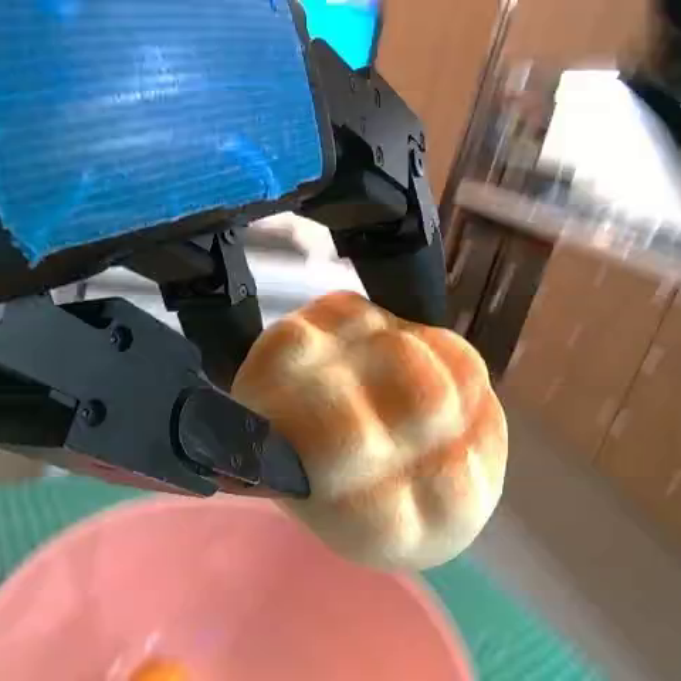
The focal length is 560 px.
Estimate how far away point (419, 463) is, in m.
0.135
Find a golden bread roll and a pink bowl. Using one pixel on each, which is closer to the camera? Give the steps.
Golden bread roll: at (383, 400), depth ≈ 13.4 cm
Pink bowl: at (219, 588), depth ≈ 28.5 cm
Comparison: 13.4 < 28.5
Closer to the camera: golden bread roll
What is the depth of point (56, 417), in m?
0.077
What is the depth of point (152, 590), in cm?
27.0
